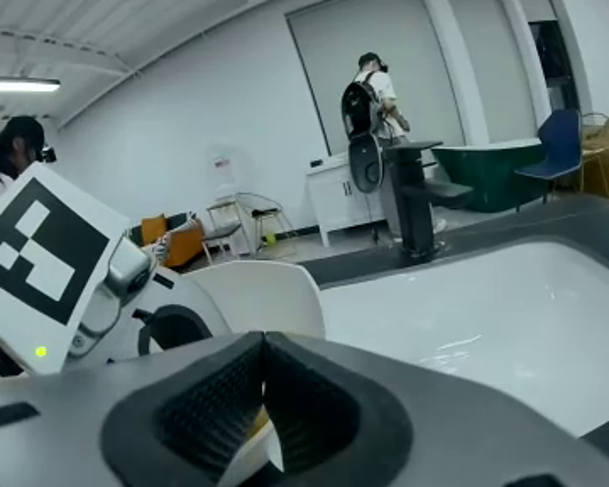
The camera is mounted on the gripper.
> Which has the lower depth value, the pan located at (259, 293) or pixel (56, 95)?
The pan located at (259, 293)
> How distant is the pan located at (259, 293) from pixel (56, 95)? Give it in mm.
4594 mm
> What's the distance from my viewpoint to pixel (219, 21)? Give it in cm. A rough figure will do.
214 cm
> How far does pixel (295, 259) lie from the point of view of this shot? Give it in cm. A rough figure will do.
252 cm
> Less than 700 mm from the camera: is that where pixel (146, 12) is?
No
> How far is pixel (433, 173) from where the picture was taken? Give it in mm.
2604 mm
